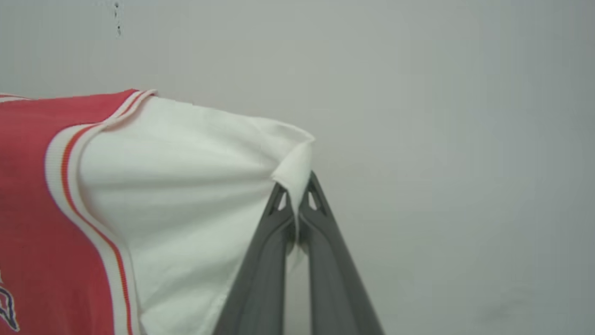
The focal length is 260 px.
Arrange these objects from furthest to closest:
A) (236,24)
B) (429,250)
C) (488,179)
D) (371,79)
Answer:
1. (429,250)
2. (488,179)
3. (371,79)
4. (236,24)

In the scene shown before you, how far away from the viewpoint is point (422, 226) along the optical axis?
0.433 m

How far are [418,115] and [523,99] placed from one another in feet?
0.466

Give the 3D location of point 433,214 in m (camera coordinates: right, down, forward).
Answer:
(0.220, 0.077, 0.426)

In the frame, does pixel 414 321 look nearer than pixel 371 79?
No

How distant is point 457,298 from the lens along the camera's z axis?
1.545 feet

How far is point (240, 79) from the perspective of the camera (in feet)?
1.097

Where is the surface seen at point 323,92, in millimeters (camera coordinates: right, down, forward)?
(34, -100, 345)

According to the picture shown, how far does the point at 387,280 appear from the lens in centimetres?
47.2

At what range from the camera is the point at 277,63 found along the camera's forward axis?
328 millimetres

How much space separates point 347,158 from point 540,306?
1.505 ft

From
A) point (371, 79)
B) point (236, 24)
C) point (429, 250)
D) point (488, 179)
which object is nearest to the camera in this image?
point (236, 24)

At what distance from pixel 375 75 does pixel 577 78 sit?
27.3cm

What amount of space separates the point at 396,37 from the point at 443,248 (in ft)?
1.137

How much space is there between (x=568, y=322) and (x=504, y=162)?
0.362 meters

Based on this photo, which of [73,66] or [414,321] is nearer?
[73,66]

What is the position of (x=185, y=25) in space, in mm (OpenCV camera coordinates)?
(-138, -176, 313)

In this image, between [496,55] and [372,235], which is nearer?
[496,55]

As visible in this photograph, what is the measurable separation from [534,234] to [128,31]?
668 millimetres

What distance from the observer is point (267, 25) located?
0.312 meters

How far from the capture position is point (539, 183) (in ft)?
1.267

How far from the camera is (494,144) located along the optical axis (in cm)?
37.8

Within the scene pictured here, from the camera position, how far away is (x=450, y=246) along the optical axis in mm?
441
